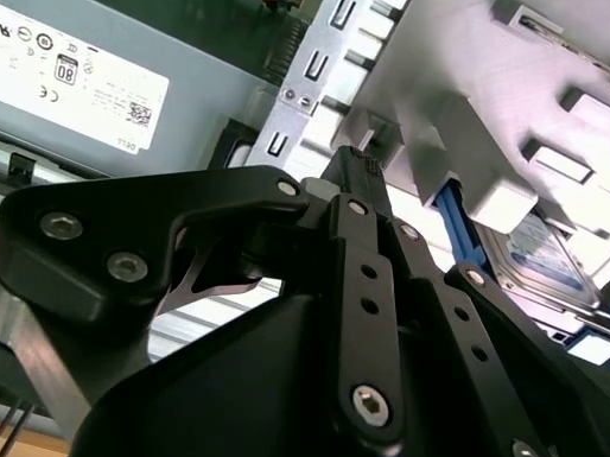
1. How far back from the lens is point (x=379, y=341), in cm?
The camera is 7.7 centimeters from point (x=379, y=341).
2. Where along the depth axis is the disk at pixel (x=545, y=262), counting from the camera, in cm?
That's 30.9 centimeters.
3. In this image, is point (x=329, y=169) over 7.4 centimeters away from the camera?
yes
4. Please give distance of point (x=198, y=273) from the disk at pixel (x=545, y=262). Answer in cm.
I'd say 27.4 centimeters.
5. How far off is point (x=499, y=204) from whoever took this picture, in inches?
Depth: 9.6 inches.
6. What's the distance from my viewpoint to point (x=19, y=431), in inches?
It's about 19.4 inches away.
